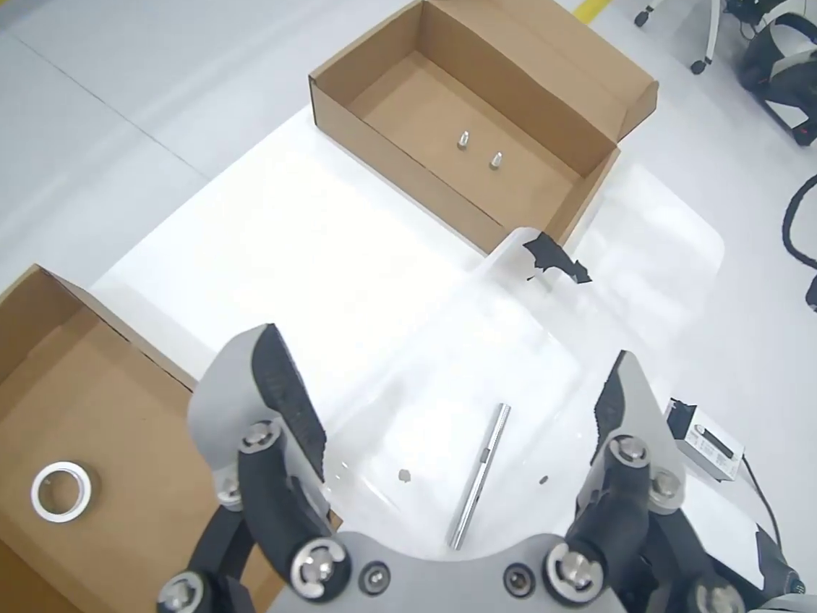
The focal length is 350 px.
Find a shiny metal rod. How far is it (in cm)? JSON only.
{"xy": [467, 507], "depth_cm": 35.1}
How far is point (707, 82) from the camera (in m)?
1.689
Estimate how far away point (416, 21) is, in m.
0.431
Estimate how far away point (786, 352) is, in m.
1.342
